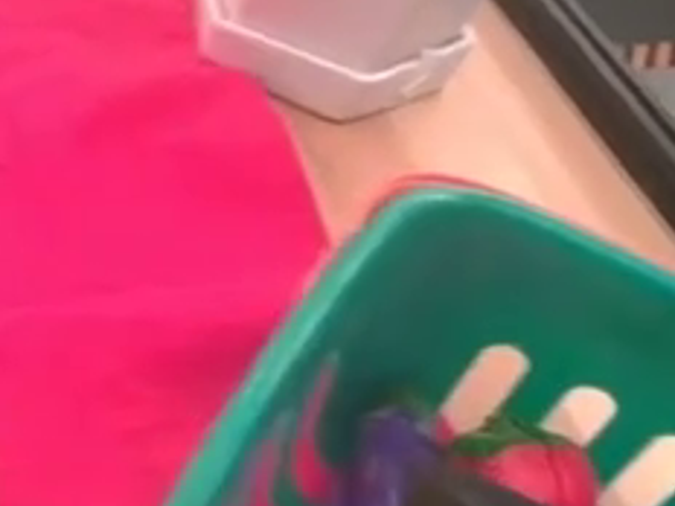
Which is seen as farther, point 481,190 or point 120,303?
point 120,303

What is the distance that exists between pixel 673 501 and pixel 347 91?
0.675 feet

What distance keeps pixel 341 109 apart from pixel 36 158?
0.137 metres

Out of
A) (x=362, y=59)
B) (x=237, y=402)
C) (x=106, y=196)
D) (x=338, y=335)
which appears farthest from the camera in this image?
(x=362, y=59)

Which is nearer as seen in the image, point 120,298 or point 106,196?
point 120,298

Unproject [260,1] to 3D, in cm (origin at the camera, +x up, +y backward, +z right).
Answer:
(10.1, -39.6, -3.3)

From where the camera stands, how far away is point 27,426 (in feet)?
0.902

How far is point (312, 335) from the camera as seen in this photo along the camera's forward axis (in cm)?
20.7

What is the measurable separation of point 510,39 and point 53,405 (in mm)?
323

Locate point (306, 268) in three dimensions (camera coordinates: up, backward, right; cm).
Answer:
(-0.6, -34.9, -1.2)

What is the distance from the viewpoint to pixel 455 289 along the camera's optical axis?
0.935ft

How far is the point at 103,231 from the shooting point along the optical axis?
33.5cm

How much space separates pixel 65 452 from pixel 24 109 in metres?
0.152

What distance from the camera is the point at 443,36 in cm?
43.3

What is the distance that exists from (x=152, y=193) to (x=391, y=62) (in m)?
0.124

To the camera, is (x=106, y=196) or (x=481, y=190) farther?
(x=106, y=196)

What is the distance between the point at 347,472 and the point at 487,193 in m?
0.087

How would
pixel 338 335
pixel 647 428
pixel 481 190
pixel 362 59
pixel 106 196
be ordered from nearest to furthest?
pixel 338 335, pixel 481 190, pixel 647 428, pixel 106 196, pixel 362 59

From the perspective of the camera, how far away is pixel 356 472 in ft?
0.895

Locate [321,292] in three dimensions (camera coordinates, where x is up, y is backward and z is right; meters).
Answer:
(-0.009, -0.216, -0.004)

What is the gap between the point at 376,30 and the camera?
0.402 m

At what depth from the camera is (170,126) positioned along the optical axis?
375 mm

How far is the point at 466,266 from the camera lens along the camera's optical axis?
0.281 metres
